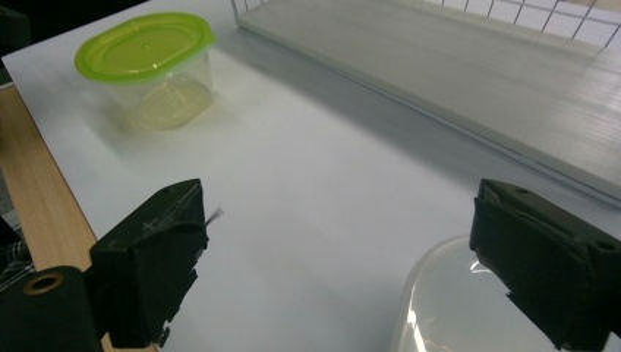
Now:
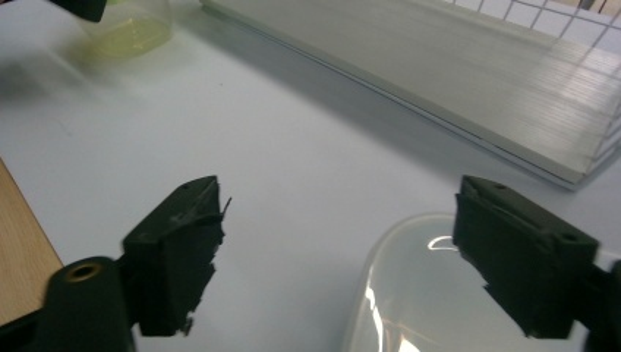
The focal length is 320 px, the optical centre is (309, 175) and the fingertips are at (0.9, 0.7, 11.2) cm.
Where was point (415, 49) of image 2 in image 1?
[448, 63]
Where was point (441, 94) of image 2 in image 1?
[477, 109]
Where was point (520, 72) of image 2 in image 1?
[561, 85]
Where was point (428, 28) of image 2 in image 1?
[461, 42]
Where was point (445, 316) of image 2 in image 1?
[490, 340]
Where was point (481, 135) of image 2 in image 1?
[519, 151]
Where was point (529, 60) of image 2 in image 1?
[571, 72]
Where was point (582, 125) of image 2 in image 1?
out of view
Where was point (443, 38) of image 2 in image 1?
[477, 52]
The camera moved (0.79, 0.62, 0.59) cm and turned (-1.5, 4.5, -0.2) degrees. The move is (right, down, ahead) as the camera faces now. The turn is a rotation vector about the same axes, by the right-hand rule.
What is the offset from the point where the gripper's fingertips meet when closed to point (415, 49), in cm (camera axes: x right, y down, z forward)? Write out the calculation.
Match in image 1: (448, 63)
Lens distortion: small
Without the rotation = (448, 63) rotated by (1.5, -4.5, 0.2) degrees = (421, 58)
Shift in y = 58 − 49 = 9 px, too small to triangulate
Depth by eye ≈ 27.5 cm
Right of the camera ≈ 9.1 cm
Down from the camera ≈ -11.0 cm
From the fingertips = (right, down, depth) − fingertips = (9.1, -11.0, 27.5) − (0.9, 0.7, 11.2) = (8.2, -11.7, 16.3) cm
Between the fingers? no
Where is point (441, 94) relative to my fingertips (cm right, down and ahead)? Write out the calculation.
Match in image 1: (477, 109)
Lens distortion: small
Without the rotation = (477, 109) rotated by (1.5, -4.5, 0.2) degrees = (447, 103)
Shift in y = 103 − 94 = 9 px, too small to triangulate
Depth by eye ≈ 23.8 cm
Right of the camera = (x − centre x) × depth / focal length = (441 − 309) × 23.8 / 320 = 9.8 cm
Down from the camera = (y − centre y) × depth / focal length = (94 − 175) × 23.8 / 320 = -6.0 cm
From the fingertips = (right, down, depth) − fingertips = (9.8, -6.0, 23.8) − (0.9, 0.7, 11.2) = (8.9, -6.7, 12.6) cm
Between the fingers? no
